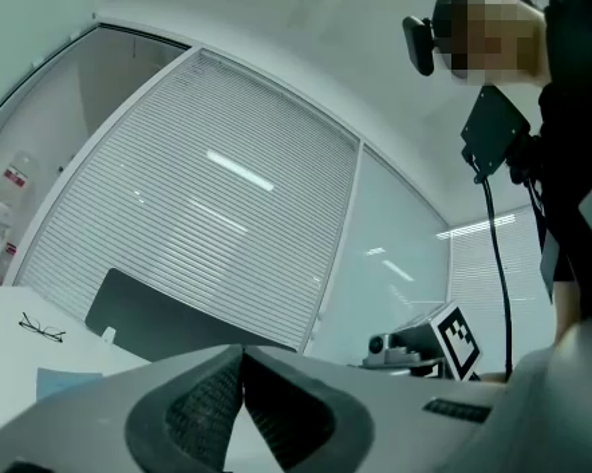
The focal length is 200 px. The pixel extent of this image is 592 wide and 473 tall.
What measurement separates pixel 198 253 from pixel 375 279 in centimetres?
96.7

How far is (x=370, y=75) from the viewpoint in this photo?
63.57 inches

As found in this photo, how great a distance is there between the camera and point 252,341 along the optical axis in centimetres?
70.2

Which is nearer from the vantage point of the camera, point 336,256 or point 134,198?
point 134,198

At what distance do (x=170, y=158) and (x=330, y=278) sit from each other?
0.917 m

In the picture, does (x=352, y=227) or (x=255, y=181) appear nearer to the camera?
(x=255, y=181)

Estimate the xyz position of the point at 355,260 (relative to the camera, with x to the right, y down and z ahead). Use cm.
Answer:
(32.5, 12.8, 110.9)

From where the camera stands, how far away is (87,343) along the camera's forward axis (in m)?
0.356

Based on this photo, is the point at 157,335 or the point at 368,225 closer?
the point at 157,335

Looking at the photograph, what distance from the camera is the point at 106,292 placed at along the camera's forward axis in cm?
47.2

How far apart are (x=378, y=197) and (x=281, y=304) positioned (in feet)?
3.139

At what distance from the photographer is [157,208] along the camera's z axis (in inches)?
26.47

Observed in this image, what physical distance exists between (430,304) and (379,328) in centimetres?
64.6

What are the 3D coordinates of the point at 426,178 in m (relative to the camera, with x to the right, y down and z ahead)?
(1.242, -0.533, 1.805)

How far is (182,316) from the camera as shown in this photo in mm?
592

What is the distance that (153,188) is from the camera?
26.68 inches

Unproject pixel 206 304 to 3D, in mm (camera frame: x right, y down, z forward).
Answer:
(-333, 266, 695)

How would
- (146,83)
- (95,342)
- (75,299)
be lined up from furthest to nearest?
1. (146,83)
2. (75,299)
3. (95,342)

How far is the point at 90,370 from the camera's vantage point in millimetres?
271

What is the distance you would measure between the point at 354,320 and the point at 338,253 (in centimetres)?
36.3

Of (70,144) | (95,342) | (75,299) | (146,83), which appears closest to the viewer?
(95,342)

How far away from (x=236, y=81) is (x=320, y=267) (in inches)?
46.58

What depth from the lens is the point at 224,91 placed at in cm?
95.7
